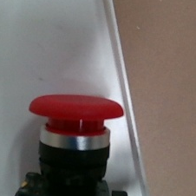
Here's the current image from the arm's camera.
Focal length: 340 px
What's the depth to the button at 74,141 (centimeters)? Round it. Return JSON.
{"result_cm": 13}
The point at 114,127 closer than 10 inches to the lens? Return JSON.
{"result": true}
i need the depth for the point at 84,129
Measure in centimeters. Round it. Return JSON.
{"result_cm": 14}
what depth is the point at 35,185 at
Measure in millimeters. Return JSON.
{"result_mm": 141}
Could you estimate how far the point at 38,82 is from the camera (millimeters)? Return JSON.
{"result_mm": 159}
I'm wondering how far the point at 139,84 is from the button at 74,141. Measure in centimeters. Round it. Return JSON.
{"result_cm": 18}
